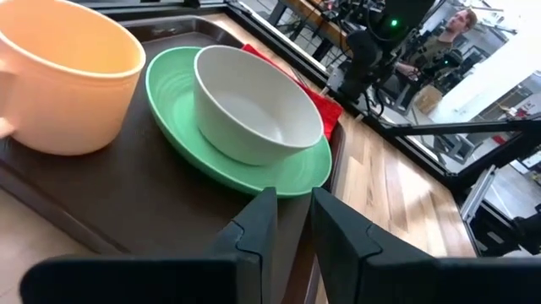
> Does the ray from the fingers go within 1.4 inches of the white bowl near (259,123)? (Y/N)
N
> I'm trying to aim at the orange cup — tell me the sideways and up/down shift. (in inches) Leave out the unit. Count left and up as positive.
(7.1, 2.2)
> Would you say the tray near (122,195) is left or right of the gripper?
left
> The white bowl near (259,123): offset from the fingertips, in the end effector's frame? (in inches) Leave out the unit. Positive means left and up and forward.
(1.2, -1.4, 11.3)
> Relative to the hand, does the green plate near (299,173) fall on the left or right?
right
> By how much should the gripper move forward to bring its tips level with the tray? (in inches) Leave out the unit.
4.2
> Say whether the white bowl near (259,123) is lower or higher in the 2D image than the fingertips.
higher
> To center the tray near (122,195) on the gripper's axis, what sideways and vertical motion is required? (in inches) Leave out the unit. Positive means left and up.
(5.4, -2.2)
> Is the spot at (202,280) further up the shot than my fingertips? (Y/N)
N
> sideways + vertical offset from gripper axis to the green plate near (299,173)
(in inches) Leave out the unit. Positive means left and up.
(-0.9, -3.5)
